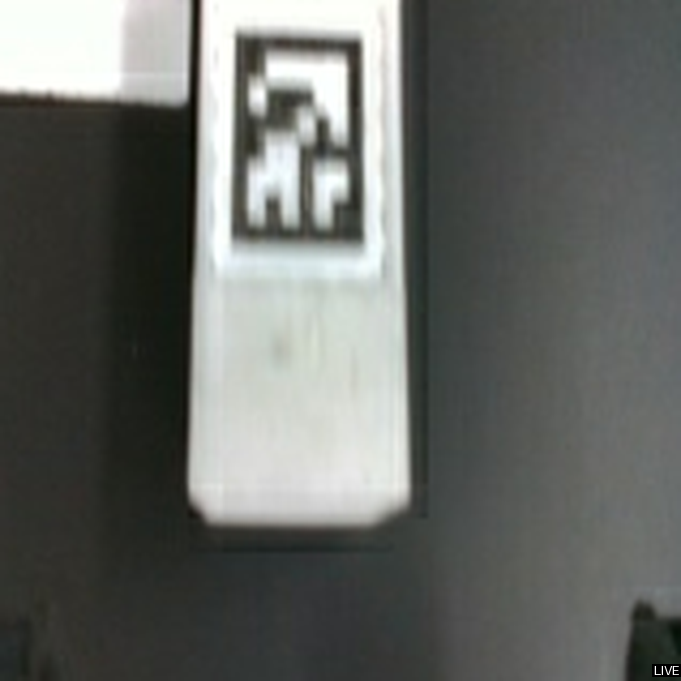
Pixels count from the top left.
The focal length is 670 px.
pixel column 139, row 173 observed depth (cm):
12
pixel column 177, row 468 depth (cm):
12
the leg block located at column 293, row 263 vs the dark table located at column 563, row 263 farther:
dark table
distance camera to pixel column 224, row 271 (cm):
9
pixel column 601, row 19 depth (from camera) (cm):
14
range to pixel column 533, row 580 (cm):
12
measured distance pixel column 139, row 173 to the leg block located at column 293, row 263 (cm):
4
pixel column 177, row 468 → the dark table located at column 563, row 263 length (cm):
8
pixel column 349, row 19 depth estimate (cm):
10
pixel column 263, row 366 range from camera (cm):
9
